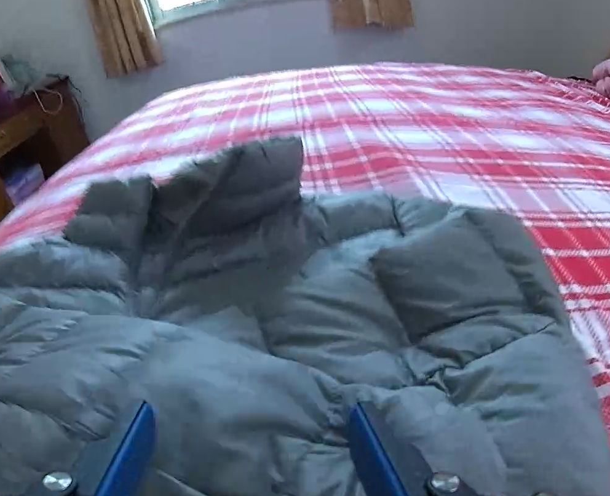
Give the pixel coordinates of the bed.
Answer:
[596,212]

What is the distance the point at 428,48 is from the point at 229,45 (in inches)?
40.97

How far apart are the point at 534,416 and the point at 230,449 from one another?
4.65 inches

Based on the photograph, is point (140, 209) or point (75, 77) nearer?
point (140, 209)

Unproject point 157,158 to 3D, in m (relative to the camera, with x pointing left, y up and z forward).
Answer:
(0.216, 0.142, 0.530)

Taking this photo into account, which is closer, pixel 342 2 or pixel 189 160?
pixel 189 160

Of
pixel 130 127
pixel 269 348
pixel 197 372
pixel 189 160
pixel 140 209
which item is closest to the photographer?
pixel 197 372

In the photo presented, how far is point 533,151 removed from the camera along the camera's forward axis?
0.429 metres

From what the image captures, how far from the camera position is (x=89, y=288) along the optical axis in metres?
0.239

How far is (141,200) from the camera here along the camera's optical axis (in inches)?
11.45

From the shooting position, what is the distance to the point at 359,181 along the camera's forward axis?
372 millimetres

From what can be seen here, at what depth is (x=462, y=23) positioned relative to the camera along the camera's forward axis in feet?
5.365

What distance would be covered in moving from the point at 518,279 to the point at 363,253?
0.094 m

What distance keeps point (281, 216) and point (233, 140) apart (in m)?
0.316

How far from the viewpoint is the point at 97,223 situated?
0.957 feet

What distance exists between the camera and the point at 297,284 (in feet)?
0.704

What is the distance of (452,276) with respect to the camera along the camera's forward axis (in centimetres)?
18.8

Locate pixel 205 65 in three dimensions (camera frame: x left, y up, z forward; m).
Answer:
(0.494, 1.016, 1.843)
